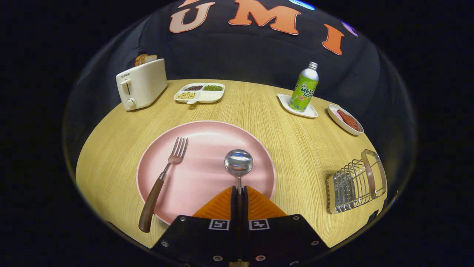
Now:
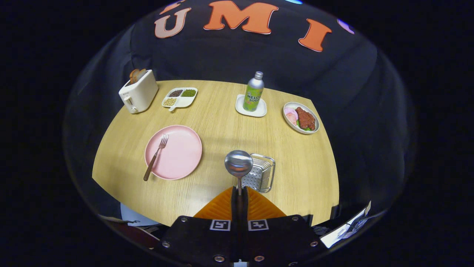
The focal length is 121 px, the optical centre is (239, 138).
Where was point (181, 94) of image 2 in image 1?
[202, 88]
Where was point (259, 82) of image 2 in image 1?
[315, 73]
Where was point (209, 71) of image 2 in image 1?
[230, 72]
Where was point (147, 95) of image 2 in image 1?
[153, 87]
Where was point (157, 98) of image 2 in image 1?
[165, 94]
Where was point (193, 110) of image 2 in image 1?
[225, 106]
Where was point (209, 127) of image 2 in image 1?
[259, 129]
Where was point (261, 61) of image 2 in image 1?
[289, 62]
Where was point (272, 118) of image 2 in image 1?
[323, 120]
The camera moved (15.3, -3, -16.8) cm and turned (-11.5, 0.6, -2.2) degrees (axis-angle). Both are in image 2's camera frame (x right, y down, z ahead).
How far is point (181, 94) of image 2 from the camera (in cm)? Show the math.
Match in image 1: (202, 88)
Lens distortion: too large to triangulate
Depth by eye ≈ 48.7 cm
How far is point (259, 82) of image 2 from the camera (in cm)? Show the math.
Match in image 1: (315, 73)
Lens distortion: too large to triangulate
Depth by eye ≈ 36.5 cm
